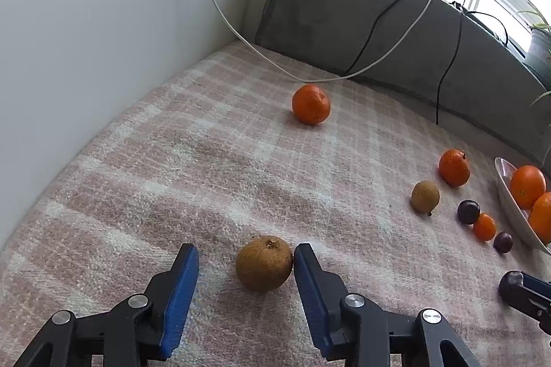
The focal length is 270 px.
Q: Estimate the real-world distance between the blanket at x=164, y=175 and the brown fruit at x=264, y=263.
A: 8.5 cm
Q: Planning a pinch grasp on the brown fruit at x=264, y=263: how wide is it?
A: 2.5 cm
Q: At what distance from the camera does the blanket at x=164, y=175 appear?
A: 15.8 cm
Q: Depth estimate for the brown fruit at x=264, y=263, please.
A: 10.9 cm
